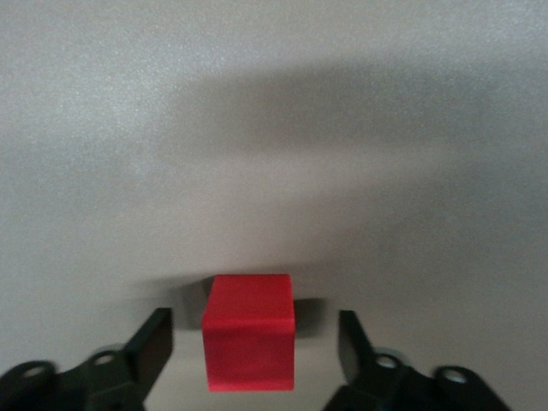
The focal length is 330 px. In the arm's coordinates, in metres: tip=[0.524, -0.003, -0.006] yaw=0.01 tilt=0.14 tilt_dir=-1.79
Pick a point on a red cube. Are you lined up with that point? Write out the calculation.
Red cube: pixel (250, 343)
Where the gripper would land: (255, 334)
Offset right in the image: about 0.001 m
Offset up in the image: about 0.017 m (measured in the arm's xy plane; from this camera angle, the point appears below the landing spot)
Image right, in the arm's axes = (cos(yaw), sin(yaw)) = (cos(0.01), sin(0.01)) = (1.000, 0.010)
Image up, in the arm's axes = (-sin(yaw), cos(yaw)) = (-0.010, 1.000)
Move = offset right * image right + offset up * image up = 0.001 * (1.000, 0.010) + 0.017 * (-0.010, 1.000) = (0.001, 0.017) m
Target = tip + move = (0.524, -0.003) + (0.001, 0.017) = (0.525, 0.014) m
Distance to move = sqrt(0.001^2 + 0.017^2) = 0.017 m
Lined up (within 0.02 m)? 0.017 < 0.02, so yes
